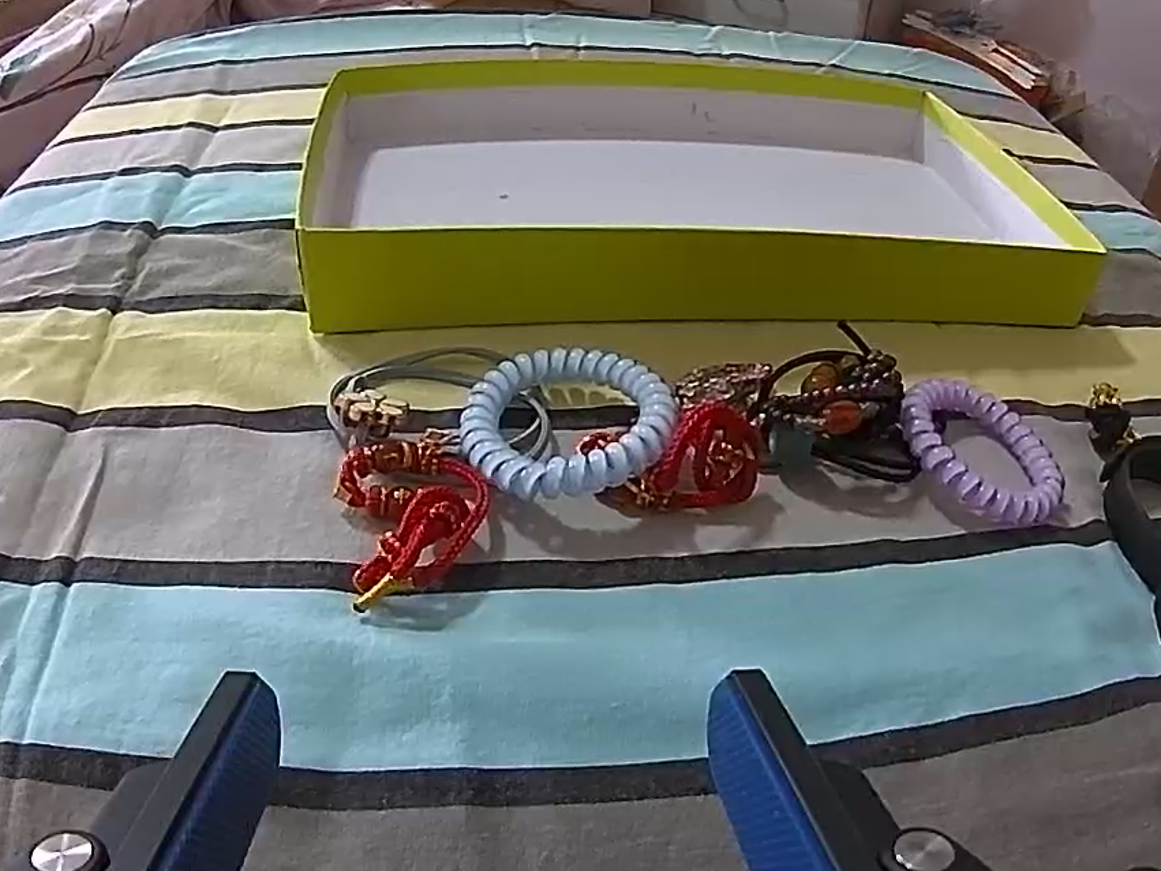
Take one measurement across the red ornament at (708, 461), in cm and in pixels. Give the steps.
Real span ≈ 2.9 cm
Edge pixels: (665, 508), (748, 420)
Span in the image = √((748 − 665)² + (508 − 420)²) = 121 px
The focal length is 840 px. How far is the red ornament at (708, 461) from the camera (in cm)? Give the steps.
Depth = focal length × real span ÷ span in the image = 840 × 2.9 ÷ 121 = 20.1 cm
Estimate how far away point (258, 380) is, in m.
0.23
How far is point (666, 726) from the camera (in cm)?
15.6
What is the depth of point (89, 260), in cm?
26.5
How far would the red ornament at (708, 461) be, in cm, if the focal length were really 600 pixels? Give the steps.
Depth = focal length × real span ÷ span in the image = 600 × 2.9 ÷ 121 = 14.4 cm
